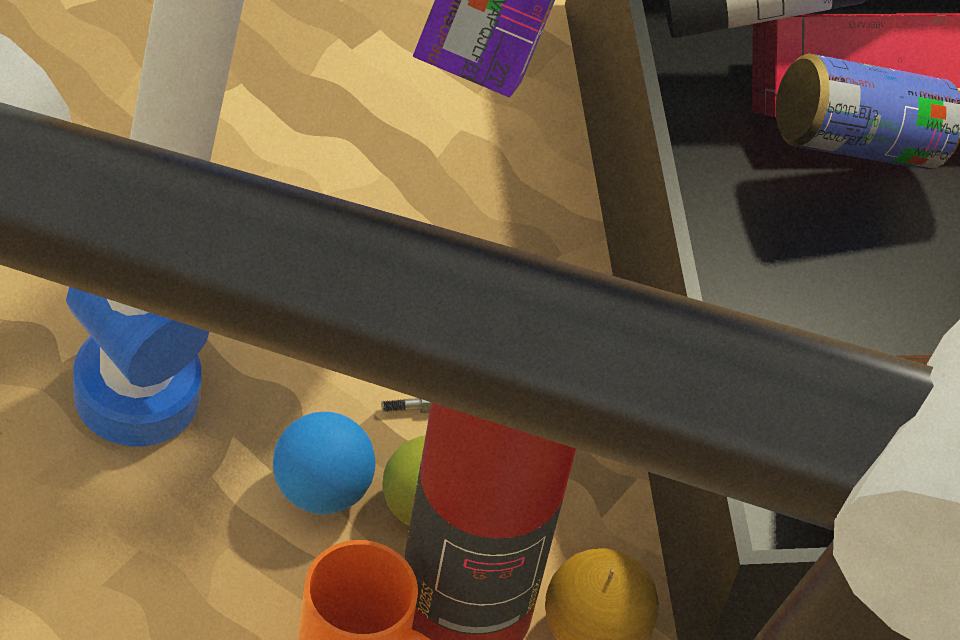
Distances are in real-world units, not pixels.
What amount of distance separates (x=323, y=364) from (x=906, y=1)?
105.7 centimetres

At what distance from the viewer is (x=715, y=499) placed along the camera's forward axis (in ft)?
5.16

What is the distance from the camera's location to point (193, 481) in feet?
5.61

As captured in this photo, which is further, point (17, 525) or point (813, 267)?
point (813, 267)

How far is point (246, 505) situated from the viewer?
170.3cm

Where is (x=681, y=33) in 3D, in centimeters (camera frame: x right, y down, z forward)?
(14.4, -20.5, 185.9)

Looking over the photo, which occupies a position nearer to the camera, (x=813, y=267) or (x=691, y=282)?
(x=691, y=282)

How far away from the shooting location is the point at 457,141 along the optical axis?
1.91 meters

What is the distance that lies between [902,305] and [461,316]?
2.893 feet

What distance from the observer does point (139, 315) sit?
1631 mm

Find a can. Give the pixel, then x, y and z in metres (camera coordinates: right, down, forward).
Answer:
(868, 112), at (0.271, -0.145, 1.813)

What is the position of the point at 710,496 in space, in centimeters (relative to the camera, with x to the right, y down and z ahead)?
(14.0, 10.8, 158.5)

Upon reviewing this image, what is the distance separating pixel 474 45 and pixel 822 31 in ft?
1.19

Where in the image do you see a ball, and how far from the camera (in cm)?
(324, 462), 165.6 cm

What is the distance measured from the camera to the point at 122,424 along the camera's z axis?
169.6 cm

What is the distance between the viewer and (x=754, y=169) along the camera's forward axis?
1.92 metres

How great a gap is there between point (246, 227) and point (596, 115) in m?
0.84

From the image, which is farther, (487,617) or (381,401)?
(381,401)

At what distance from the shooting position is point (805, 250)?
6.168ft
